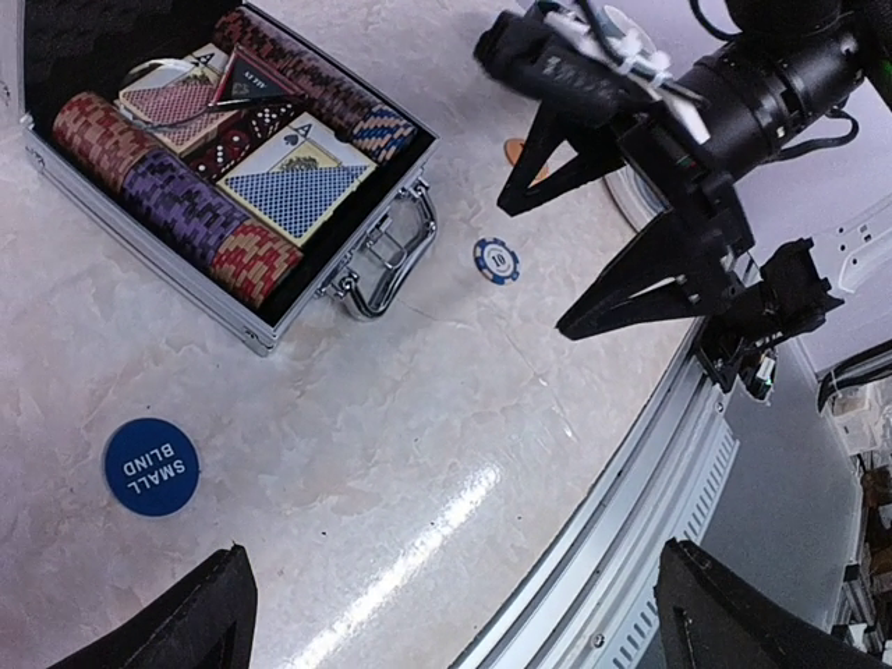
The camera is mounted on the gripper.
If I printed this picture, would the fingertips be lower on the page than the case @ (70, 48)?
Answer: yes
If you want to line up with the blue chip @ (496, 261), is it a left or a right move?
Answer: right
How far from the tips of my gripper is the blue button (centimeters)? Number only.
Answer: 18.4
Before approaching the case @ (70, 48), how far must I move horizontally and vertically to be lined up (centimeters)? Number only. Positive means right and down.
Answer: [-22.3, -15.4]
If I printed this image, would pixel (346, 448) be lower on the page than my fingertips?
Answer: no
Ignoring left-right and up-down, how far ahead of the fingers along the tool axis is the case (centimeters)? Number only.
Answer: 18.8
